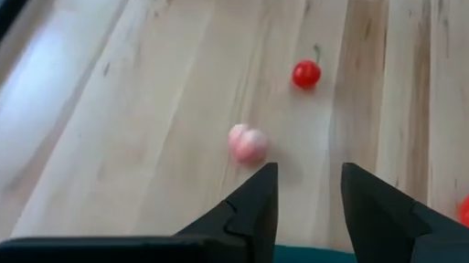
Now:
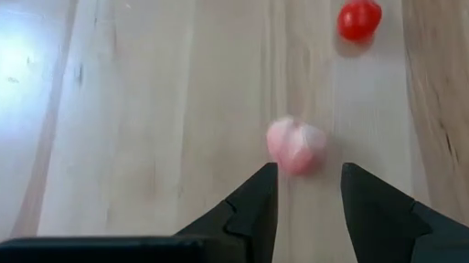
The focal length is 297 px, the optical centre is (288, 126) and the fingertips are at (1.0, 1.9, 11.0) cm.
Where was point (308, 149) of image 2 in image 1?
[253, 144]
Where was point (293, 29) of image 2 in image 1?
[263, 72]
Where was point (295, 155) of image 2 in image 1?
[243, 147]
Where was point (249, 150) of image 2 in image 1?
[214, 143]
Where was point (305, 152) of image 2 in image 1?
[250, 146]
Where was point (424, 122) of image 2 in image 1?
[335, 146]
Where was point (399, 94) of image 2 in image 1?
[323, 126]
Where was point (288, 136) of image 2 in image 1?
[242, 134]
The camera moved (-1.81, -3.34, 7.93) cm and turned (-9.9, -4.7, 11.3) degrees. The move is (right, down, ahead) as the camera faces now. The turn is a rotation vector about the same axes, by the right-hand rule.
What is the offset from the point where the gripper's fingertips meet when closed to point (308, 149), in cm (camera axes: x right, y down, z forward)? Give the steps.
In image 1: (253, 144)
Lens distortion: small
Without the rotation = (253, 144) rotated by (9.9, 4.7, -11.3) degrees = (276, 97)
Shift in y = 97 − 149 = -52 px
Pixels from centre = 97 − 126 = -29 px
Depth = (focal length × move down − pixels from centre × move ahead) / shift = (297 × (-3.34) − (-29) × 7.93) / (-52) = (-991.98 − (-229.97)) / (-52) = -762.01 / (-52) = 14.7 cm
Right of the camera = (x − centre x) × depth / focal length = (308 − 288) × 14.7 / 297 = 1.0 cm
Down from the camera = (y − centre y) × depth / focal length = (149 − 126) × 14.7 / 297 = 1.1 cm
Offset = (right, down, depth) − fingertips = (1.0, 1.1, 14.7) − (1.0, 1.9, 11.0) = (0.0, -0.8, 3.7) cm
If I closed now, would that point be between the fingertips? no
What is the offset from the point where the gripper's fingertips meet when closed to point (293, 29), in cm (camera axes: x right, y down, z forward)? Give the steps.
In image 1: (263, 72)
Lens distortion: small
Without the rotation = (263, 72) rotated by (9.9, 4.7, -11.3) degrees = (271, 21)
Shift in x = 271 − 293 = -22 px
Pixels from centre = 271 − 288 = -17 px
Depth = (focal length × move right − pixels from centre × move ahead) / shift = (297 × (-1.81) − (-17) × 7.93) / (-22) = (-537.57 − (-134.81)) / (-22) = -402.76 / (-22) = 18.3 cm
Right of the camera = (x − centre x) × depth / focal length = (293 − 288) × 18.3 / 297 = 0.3 cm
Down from the camera = (y − centre y) × depth / focal length = (29 − 126) × 18.3 / 297 = -6.0 cm
Offset = (right, down, depth) − fingertips = (0.3, -6.0, 18.3) − (1.0, 1.9, 11.0) = (-0.7, -7.9, 7.3) cm
If I closed now, would that point be between the fingertips? no
